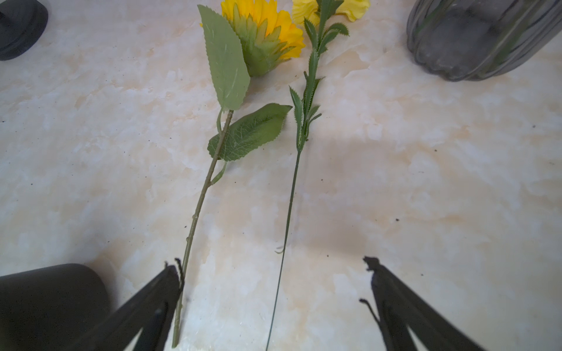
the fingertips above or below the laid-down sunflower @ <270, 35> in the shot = below
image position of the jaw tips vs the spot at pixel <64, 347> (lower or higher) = higher
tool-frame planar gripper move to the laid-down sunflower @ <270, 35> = 1 cm to the left, then 11 cm up
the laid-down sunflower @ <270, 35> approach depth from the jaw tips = 14 cm
